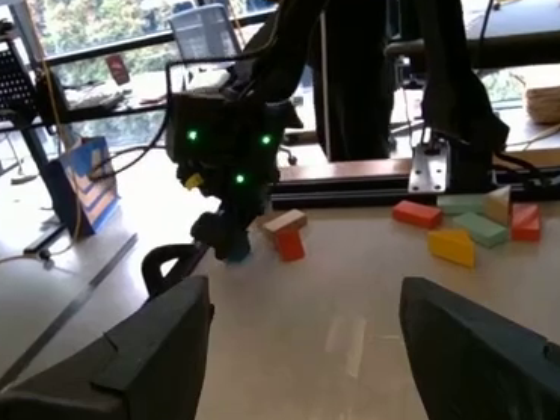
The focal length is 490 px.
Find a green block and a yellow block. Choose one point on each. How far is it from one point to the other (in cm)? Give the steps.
Green block: pixel (489, 234), depth: about 57.7 cm
Yellow block: pixel (449, 242), depth: about 57.4 cm
Difference across the image: about 5.1 cm
Depth difference = 57.7 - 57.4 = 0.3 cm
Total distance = sqrt(difference across the image^2 + depth difference^2) = sqrt(5.1^2 + 0.3^2) = 5.1 cm
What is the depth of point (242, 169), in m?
0.566
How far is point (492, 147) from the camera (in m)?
0.626
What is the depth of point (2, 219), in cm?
363.2
